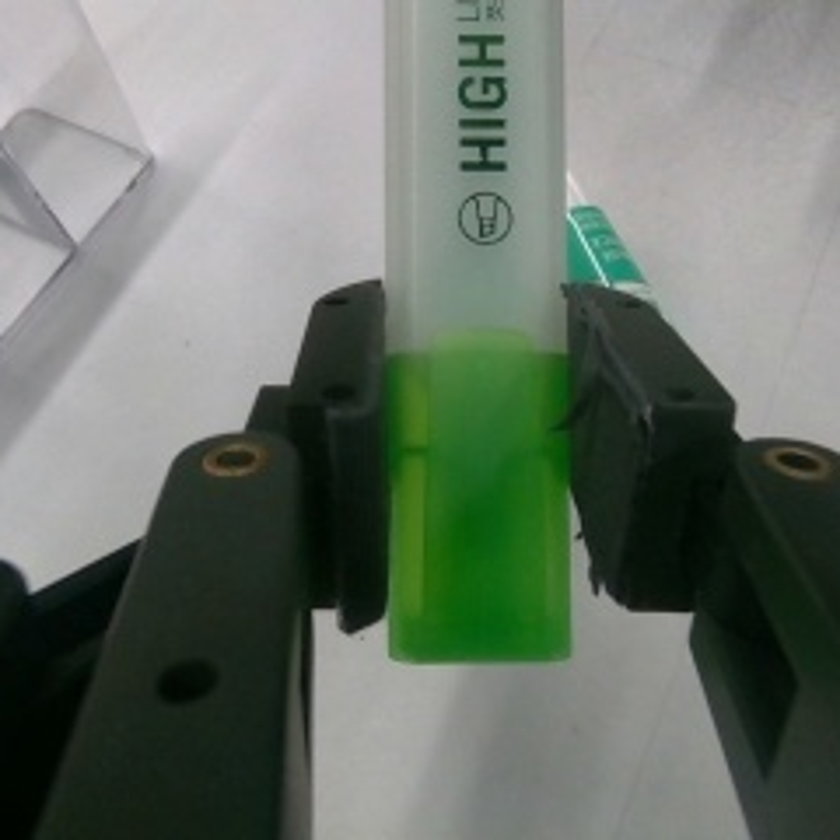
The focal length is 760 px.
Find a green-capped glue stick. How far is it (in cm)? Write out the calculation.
Position in the image: (477, 362)
Opposite edges: (390, 331), (562, 329)
Apparent span = sqrt((562 - 390)**2 + (331 - 329)**2) = 172 px
Physical span ~ 2.1 cm
Distance from the camera = focal length * physical span / apparent span = 760 * 2.1 / 172 = 9.3 cm
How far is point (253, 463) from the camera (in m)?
0.076
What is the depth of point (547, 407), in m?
0.094
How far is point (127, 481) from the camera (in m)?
0.197
